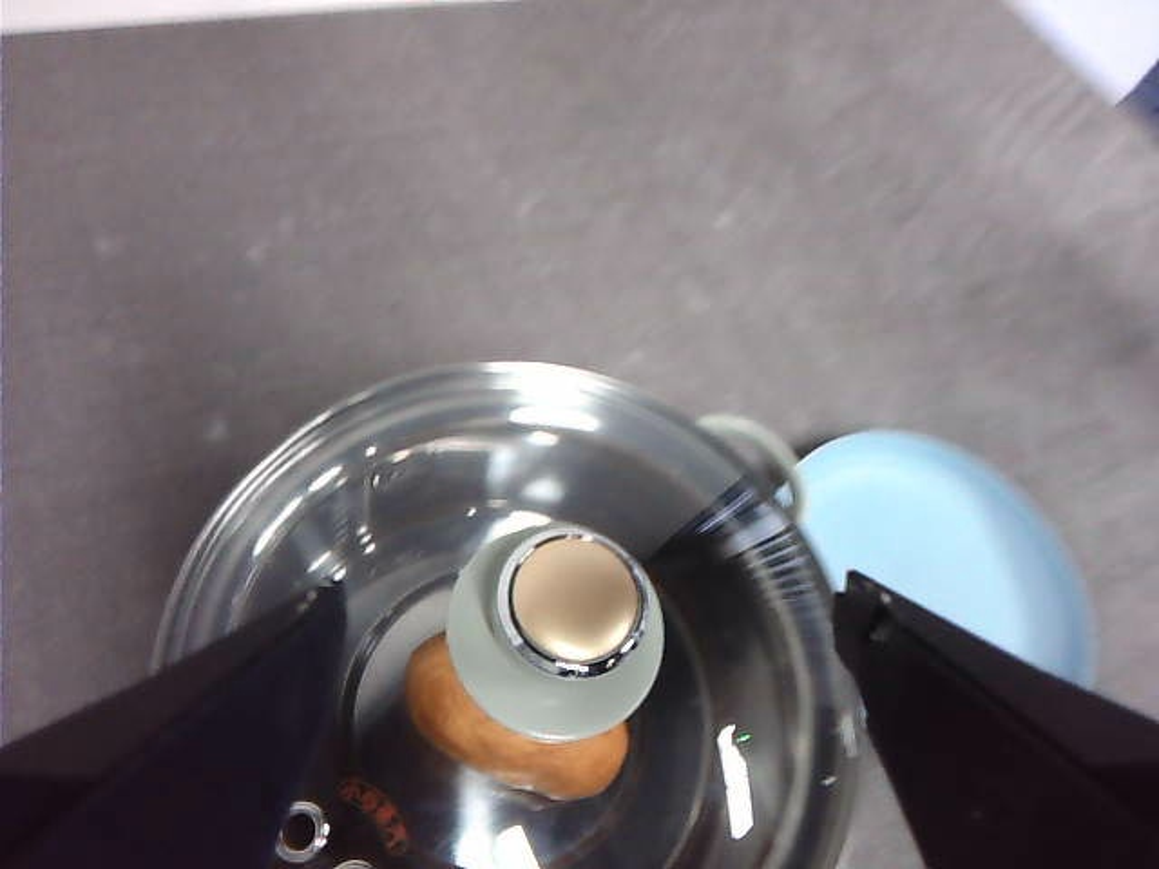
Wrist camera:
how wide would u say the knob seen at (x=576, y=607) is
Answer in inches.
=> approx. 2.6in
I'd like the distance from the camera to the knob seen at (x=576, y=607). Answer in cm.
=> approx. 24.7cm
